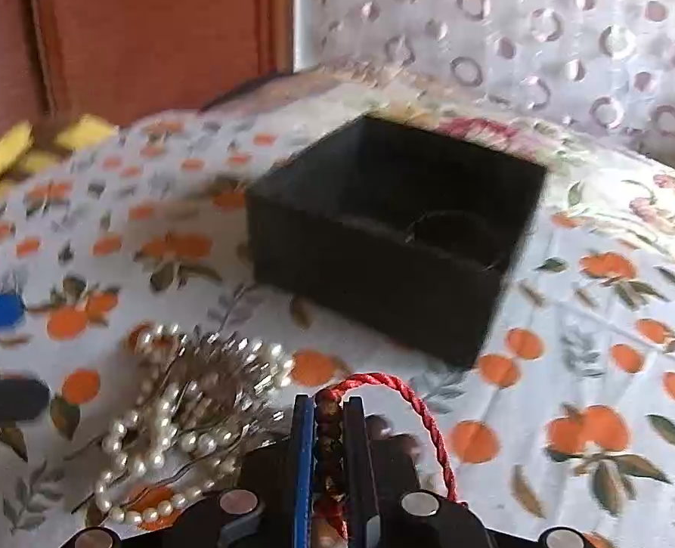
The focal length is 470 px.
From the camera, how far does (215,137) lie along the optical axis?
40.5 centimetres

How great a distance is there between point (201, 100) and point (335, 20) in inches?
49.64

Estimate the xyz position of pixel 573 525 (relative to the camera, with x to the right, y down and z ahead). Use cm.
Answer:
(9.3, 9.7, 14.5)

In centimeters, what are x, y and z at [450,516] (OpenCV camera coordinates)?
(2.0, 4.3, 7.3)

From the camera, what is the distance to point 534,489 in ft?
0.523

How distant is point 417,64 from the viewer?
6.633 ft

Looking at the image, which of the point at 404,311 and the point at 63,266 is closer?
the point at 404,311

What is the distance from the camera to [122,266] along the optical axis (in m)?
0.259

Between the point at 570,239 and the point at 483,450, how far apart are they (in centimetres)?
18.6

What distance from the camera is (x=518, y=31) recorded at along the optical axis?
5.580 ft

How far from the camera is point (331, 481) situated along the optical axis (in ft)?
0.354

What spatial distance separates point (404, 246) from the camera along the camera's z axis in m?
0.185

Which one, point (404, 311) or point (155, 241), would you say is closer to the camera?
point (404, 311)

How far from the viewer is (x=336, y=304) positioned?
0.226m

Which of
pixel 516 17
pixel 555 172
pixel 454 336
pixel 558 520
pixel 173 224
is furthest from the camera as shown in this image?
pixel 516 17

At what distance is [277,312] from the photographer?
0.764 feet

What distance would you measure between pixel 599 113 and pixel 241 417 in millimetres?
2088

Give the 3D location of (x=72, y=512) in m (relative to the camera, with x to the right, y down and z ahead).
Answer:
(-0.103, 0.091, 0.142)

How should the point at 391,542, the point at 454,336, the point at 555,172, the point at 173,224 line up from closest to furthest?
the point at 391,542 → the point at 454,336 → the point at 173,224 → the point at 555,172

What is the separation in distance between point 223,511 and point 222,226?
0.238 m

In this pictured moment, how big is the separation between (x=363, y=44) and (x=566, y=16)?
97.7 centimetres

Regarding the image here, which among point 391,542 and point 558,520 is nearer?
point 391,542

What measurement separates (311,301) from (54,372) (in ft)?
0.449
